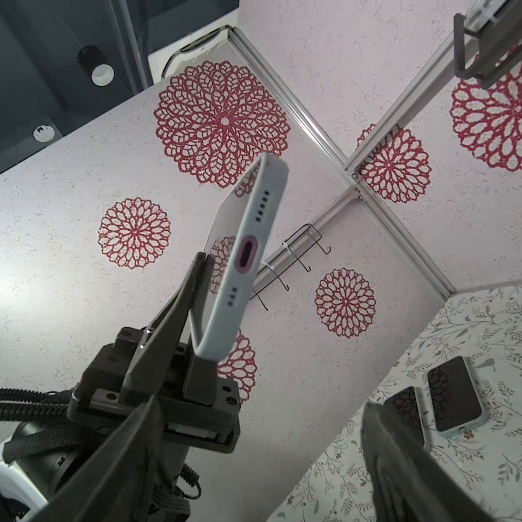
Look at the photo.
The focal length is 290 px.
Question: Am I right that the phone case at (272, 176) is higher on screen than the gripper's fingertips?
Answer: Yes.

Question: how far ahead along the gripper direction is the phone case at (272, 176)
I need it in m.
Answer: The phone case at (272, 176) is 0.040 m ahead.

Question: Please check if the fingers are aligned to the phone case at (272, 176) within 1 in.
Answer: no

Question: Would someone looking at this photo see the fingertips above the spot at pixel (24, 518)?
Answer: Yes.

